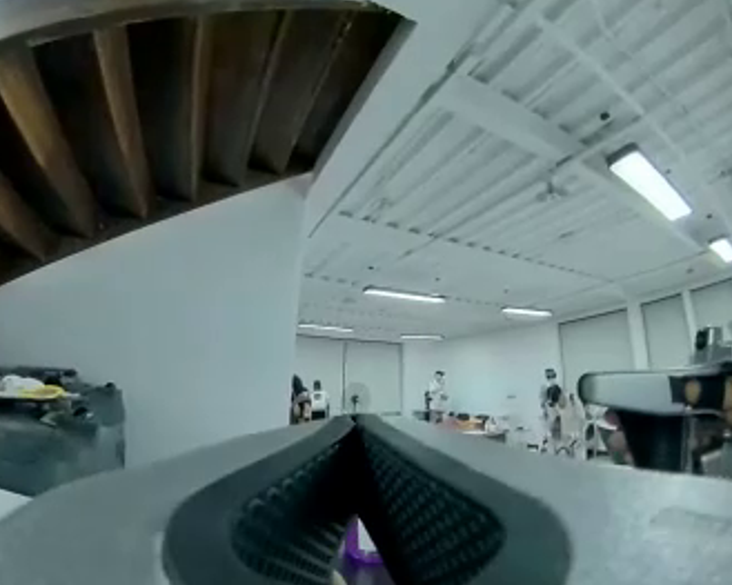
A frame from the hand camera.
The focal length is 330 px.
range the spot at pixel x=475, y=379 to the spot at pixel x=492, y=174 (metres): 4.20
the spot at pixel x=475, y=379 farther than the spot at pixel x=492, y=174 by (metres): 3.34
the spot at pixel x=559, y=274 camera distance (metres): 4.16
the spot at pixel x=619, y=279 / the spot at pixel x=152, y=141 distance (metres): 5.64
camera distance the spot at pixel x=288, y=179 minus the spot at pixel x=152, y=141 (metres): 0.89
lens-to-spot at pixel x=199, y=170 distance (metres): 1.52
the spot at pixel x=619, y=279 observed depth (metres): 4.31
